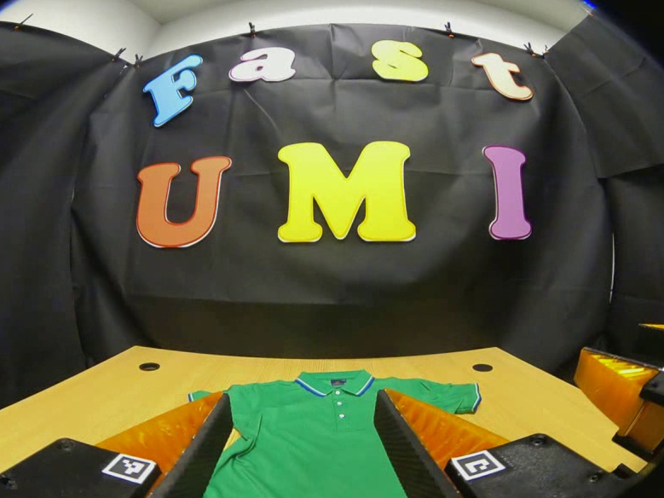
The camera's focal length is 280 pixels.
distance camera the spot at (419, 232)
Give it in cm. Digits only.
67.9
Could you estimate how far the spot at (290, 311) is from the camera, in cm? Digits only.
65.1
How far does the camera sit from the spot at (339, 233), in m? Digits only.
0.661
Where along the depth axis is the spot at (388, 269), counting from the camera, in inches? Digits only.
26.3
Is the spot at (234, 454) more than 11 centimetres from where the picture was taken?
yes
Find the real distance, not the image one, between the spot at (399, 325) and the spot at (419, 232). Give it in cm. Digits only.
27.7
